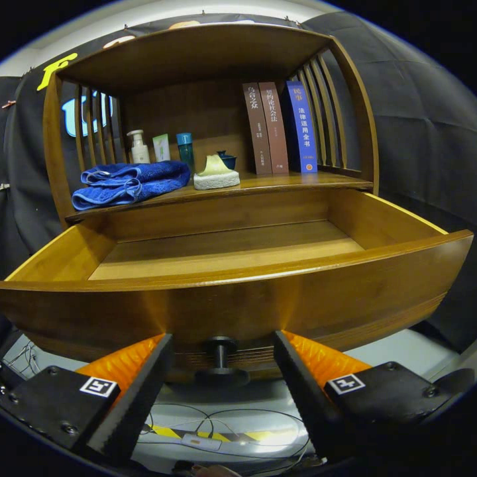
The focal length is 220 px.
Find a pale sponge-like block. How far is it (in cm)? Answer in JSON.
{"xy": [216, 179], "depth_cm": 30.6}
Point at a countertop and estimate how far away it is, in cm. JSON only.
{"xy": [297, 182], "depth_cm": 30.5}
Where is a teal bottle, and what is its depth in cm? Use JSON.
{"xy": [185, 147], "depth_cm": 48.4}
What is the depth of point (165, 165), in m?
0.354
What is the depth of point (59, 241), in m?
0.260
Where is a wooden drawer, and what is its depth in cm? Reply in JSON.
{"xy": [224, 305], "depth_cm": 11.7}
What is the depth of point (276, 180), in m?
0.342
